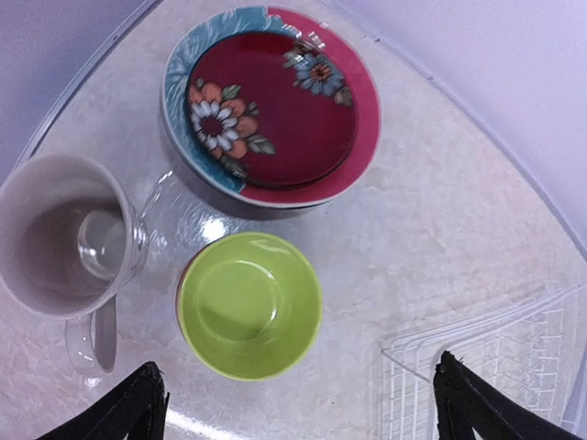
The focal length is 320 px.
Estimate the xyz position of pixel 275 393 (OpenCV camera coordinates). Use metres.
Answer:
(-0.019, 0.178, 0.301)

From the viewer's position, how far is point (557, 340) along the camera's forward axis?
1.592 ft

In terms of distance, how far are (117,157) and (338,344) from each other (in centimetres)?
29.7

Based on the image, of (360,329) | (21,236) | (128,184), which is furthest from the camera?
(360,329)

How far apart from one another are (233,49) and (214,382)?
31.8 centimetres

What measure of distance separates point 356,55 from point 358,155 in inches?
4.65

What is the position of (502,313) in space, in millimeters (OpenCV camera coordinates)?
(326, 146, 422)

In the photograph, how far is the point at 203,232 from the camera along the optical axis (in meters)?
0.299

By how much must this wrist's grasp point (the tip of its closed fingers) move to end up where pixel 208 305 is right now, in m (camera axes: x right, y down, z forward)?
(-0.072, 0.019, 0.160)

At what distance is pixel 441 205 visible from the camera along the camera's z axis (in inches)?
15.63

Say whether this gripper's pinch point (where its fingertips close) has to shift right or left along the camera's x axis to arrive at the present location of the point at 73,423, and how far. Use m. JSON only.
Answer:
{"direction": "left", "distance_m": 0.054}

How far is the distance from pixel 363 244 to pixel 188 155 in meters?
0.208

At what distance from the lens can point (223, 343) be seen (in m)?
0.253

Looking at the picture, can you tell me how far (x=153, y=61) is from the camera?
0.978 feet

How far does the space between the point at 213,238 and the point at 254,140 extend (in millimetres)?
100

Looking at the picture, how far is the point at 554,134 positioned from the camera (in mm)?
397

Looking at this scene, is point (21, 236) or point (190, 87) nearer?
point (21, 236)

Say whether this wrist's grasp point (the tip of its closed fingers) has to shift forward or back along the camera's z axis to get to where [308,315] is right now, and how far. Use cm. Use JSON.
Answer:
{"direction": "forward", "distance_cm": 16.6}

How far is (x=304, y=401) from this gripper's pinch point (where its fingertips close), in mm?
258

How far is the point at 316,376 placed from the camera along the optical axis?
1.041 feet

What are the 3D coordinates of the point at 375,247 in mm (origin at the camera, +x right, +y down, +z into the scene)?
(91, 30, 356)

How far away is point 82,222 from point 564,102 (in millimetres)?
621

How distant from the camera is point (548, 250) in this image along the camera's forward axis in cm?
48.8

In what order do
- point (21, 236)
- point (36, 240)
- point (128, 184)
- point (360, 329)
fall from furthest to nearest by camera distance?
point (360, 329) > point (128, 184) > point (36, 240) > point (21, 236)

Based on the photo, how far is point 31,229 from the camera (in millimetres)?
167

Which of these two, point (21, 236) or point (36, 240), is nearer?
point (21, 236)

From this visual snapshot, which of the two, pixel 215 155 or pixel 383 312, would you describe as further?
pixel 383 312
